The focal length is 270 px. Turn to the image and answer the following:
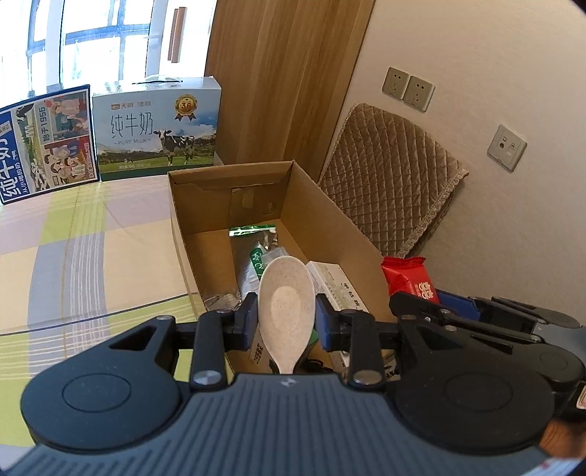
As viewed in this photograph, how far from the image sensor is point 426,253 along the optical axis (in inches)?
28.72

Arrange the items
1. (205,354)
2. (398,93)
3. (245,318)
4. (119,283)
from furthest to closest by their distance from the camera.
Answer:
1. (398,93)
2. (119,283)
3. (245,318)
4. (205,354)

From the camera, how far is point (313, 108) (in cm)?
80.8

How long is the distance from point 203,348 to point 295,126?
83.9 cm

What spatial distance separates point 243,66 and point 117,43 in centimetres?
246.8

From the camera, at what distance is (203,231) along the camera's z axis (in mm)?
453

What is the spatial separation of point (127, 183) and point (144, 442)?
58.4cm

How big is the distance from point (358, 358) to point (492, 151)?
2.211 ft

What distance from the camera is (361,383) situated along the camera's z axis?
58 mm

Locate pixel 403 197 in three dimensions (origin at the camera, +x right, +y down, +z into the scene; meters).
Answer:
(0.306, -0.098, 0.679)

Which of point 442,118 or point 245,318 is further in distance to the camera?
point 442,118

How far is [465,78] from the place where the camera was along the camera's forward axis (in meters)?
0.496

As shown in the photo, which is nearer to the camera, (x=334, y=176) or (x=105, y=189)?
(x=105, y=189)

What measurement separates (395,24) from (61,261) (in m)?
0.994

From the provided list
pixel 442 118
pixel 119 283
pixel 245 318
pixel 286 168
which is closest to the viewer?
pixel 245 318

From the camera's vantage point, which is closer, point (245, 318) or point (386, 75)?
point (245, 318)

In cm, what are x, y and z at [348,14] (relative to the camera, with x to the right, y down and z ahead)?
(18.0, -65.7, 60.8)

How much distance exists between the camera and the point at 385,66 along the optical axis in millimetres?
678

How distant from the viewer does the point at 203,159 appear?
570 mm

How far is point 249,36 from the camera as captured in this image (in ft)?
1.781

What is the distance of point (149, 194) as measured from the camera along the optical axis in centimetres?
49.8

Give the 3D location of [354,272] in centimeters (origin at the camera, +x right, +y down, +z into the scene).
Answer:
(8.9, 5.2, 36.0)

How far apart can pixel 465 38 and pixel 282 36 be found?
48.4cm
